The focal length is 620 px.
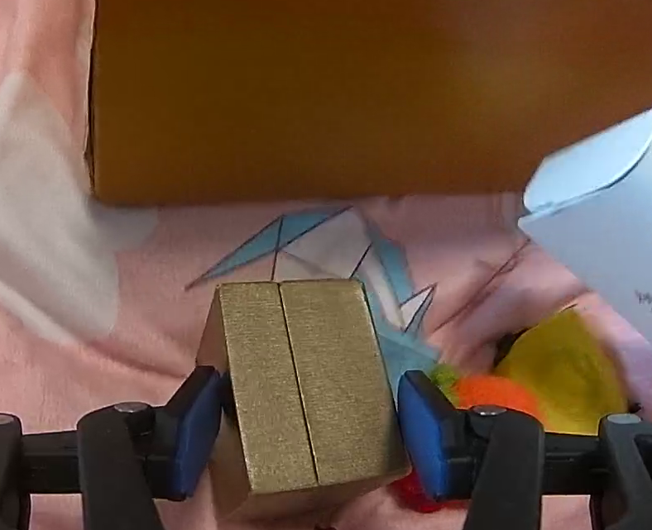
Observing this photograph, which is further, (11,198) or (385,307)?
(385,307)

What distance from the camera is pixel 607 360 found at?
0.231m

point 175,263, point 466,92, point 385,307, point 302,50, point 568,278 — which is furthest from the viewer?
point 568,278

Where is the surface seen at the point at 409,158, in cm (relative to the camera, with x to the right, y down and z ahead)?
(2.9, -3.6, 20.7)

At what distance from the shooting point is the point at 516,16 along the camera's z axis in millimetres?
150

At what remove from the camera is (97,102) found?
5.83 inches

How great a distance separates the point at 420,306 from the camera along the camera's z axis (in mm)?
226

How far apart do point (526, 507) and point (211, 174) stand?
146mm

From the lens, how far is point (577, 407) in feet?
0.712

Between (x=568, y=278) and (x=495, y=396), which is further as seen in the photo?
(x=568, y=278)

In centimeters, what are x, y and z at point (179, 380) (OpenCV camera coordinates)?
(-4.8, 3.8, 19.6)

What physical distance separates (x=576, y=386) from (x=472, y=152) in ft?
0.321

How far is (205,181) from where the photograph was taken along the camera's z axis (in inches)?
7.61

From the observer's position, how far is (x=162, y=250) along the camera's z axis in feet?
0.653

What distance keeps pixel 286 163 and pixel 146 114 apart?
52 millimetres

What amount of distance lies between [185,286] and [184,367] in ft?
0.087

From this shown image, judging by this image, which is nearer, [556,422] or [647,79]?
[647,79]

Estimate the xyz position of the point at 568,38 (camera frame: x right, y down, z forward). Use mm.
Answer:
(72, -66, 162)

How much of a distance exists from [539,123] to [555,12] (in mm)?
58

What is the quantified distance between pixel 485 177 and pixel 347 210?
0.182ft

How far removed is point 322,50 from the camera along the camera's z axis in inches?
5.84

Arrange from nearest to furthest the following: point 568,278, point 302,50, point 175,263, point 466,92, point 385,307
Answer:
point 302,50 < point 466,92 < point 175,263 < point 385,307 < point 568,278

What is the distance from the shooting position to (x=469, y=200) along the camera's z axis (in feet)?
0.833
